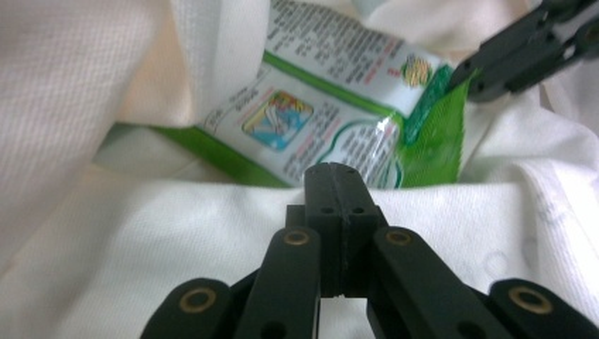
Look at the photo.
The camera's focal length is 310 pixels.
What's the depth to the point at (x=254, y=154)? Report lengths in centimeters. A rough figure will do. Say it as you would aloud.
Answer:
Thirteen centimetres.
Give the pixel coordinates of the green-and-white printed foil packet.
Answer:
(x=332, y=106)
